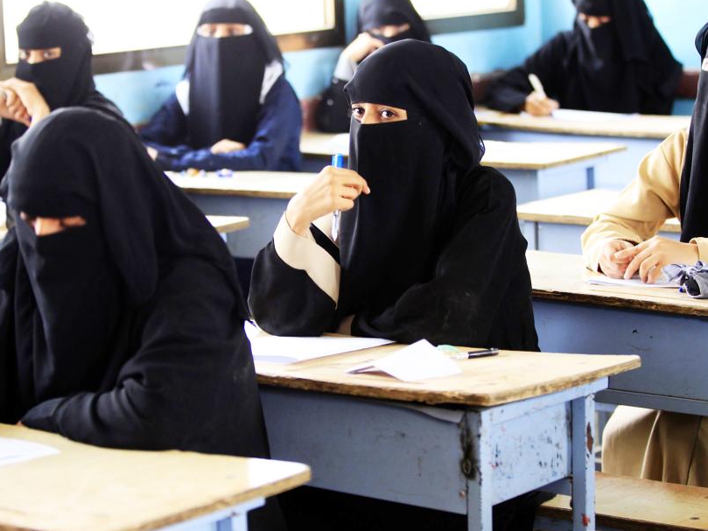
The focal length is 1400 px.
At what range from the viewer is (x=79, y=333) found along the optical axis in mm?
2277

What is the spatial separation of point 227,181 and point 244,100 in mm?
811

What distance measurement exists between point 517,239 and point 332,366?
555 mm

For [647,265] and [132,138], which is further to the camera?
[647,265]

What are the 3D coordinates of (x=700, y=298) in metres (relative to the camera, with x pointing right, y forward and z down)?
(0.73, 2.95, 0.07)

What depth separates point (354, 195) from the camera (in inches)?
109

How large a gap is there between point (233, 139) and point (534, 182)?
1.32 meters

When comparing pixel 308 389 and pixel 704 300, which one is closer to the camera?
pixel 308 389

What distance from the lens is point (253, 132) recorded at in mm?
5789

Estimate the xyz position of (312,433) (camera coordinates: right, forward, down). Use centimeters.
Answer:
(-7, 250, 30)

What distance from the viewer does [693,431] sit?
10.1 ft

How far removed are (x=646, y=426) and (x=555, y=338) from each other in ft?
0.98

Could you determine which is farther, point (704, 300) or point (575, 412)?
point (704, 300)

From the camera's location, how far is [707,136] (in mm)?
3288

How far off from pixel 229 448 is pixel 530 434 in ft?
1.65

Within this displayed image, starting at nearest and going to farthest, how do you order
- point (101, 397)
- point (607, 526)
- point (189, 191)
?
point (101, 397) → point (607, 526) → point (189, 191)

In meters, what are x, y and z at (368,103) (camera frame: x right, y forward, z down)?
(0.03, 2.84, -0.33)

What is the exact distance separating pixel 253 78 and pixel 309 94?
97 cm

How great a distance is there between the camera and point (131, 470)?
1985 millimetres

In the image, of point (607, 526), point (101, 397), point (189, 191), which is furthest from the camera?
point (189, 191)

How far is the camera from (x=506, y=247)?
2823 mm

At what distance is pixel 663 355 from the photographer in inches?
117

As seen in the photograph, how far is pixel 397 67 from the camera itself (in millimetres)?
2811
